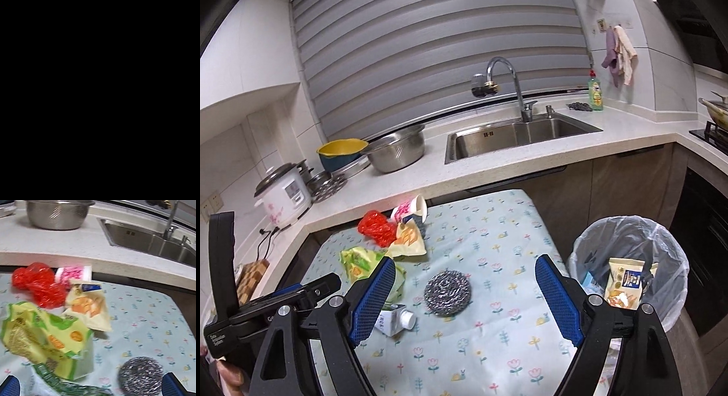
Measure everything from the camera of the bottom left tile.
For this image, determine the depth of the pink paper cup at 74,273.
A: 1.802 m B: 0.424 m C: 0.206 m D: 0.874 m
B
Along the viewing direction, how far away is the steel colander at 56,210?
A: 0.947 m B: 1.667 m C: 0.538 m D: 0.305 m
C
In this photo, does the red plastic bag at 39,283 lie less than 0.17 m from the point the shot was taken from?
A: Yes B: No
B
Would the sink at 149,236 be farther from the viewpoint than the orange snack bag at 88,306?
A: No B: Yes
B
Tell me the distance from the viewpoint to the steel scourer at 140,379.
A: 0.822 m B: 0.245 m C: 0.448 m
B
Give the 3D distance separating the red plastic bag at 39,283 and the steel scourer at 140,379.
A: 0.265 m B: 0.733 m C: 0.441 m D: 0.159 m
A
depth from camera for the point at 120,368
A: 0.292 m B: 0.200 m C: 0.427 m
A
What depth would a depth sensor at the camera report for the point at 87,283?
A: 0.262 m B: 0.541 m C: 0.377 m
C
